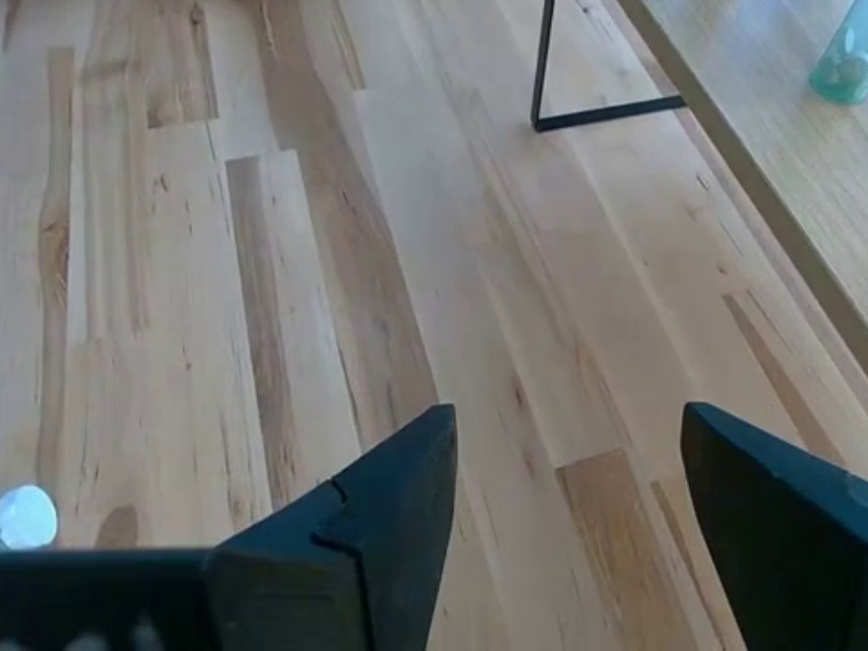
**Question:** Could you work out the full three-part move from my fingertips to the white cap near (28, 514)?
**Answer:** Left 21.8 centimeters; down 10.3 centimeters; forward 10.3 centimeters.

